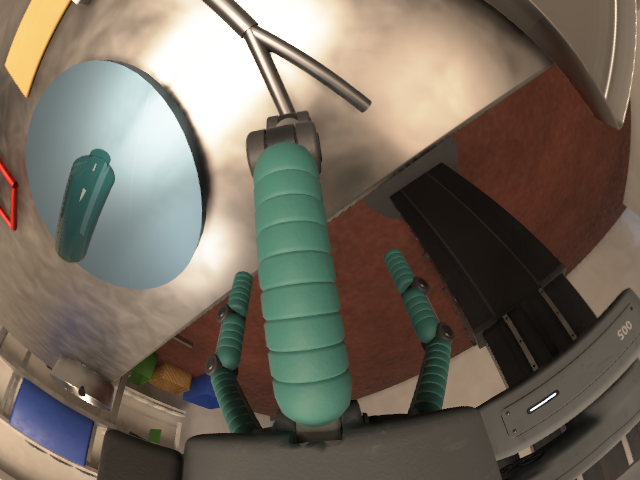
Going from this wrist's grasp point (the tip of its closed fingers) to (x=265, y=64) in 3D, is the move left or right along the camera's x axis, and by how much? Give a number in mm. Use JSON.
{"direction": "left", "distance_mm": 31}

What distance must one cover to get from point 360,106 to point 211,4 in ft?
0.446

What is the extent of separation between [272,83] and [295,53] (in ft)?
0.088

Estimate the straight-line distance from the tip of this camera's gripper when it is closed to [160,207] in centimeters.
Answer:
13.8

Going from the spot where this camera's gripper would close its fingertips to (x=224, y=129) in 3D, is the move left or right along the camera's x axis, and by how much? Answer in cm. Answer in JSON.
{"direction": "left", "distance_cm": 6.9}

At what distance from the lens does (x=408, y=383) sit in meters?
2.740

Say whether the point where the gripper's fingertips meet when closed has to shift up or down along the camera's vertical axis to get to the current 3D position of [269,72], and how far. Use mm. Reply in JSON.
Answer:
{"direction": "up", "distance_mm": 108}

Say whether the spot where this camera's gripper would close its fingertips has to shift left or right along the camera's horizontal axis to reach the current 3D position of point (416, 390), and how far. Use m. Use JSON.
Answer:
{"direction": "right", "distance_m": 0.053}

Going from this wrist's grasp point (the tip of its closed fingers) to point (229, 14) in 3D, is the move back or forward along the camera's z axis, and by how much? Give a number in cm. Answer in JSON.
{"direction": "back", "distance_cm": 7.0}

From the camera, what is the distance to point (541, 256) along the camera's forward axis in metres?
0.388

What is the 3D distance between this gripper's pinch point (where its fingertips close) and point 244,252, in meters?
0.098

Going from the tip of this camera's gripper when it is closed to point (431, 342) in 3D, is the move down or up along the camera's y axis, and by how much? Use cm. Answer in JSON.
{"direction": "down", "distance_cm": 6.8}

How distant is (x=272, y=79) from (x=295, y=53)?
0.025m

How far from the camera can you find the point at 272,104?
16.3 cm

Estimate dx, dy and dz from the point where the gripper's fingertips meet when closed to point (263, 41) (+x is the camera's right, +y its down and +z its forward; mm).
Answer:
(-32, -127, -51)

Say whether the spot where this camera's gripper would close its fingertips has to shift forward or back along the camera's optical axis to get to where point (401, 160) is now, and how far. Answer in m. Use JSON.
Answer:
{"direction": "forward", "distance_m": 0.022}

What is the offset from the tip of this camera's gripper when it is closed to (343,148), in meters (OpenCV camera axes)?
(0.026, -0.067, 0.013)

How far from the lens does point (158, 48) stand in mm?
119

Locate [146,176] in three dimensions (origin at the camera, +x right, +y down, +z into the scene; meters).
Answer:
(-0.147, -0.054, 0.167)

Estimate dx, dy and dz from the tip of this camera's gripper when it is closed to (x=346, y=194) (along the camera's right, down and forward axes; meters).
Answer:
(0.030, -0.033, 0.038)
